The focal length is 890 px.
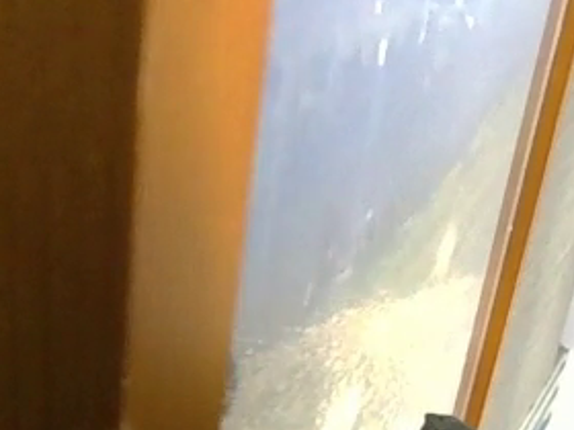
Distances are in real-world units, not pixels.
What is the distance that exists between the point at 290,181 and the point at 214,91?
4.30 inches

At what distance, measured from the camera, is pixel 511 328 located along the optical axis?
52.9 cm

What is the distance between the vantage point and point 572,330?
81.5cm

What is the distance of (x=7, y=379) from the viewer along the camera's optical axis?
0.08 meters

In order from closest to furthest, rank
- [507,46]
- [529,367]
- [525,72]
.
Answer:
[507,46]
[525,72]
[529,367]

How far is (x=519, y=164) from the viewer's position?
35.1cm

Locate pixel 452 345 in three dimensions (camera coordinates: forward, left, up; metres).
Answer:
(0.344, -0.064, -0.051)

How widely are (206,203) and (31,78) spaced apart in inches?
0.77

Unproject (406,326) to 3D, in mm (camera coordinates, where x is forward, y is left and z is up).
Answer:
(287, -38, -37)

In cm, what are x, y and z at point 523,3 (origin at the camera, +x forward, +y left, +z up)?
(30.0, -7.6, 6.8)

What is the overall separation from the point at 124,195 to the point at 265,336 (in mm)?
130

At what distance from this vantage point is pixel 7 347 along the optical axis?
7.7 cm

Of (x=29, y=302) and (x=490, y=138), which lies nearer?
(x=29, y=302)

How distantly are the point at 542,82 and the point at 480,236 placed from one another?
0.211ft

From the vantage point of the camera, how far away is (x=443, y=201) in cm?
28.2

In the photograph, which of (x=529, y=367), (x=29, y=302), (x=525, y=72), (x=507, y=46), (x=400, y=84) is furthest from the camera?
(x=529, y=367)

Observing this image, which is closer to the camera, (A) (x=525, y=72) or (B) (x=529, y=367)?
(A) (x=525, y=72)

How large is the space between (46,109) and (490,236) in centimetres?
29.3

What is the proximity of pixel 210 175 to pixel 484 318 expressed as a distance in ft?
1.03

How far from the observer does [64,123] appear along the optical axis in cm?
7.1

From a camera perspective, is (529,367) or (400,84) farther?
(529,367)

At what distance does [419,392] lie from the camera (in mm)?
321

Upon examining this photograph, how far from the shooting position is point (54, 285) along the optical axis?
2.94 inches
